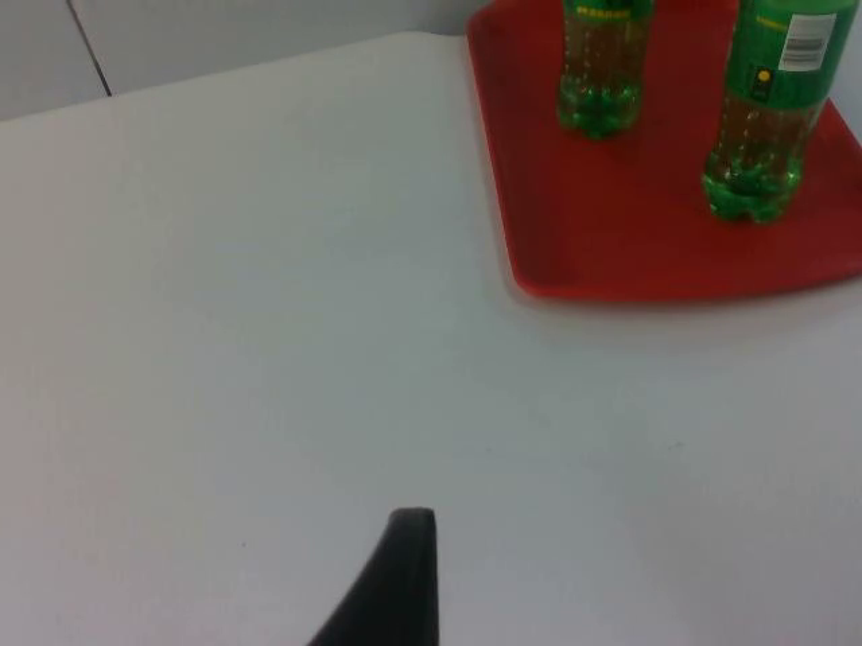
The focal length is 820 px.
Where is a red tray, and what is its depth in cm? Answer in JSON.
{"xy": [609, 221], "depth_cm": 56.6}
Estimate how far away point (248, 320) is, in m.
0.533
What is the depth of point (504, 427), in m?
0.468
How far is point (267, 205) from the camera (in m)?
0.604
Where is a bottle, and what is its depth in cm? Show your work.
Pixel: (788, 41)
Edges: (725, 95), (818, 115)
Span in the image = sqrt((818 - 725)^2 + (115 - 95)^2) = 95 px
Real span ≈ 5.5 cm
Distance = focal length * real span / span in the image = 820 * 5.5 / 95 = 47.5 cm
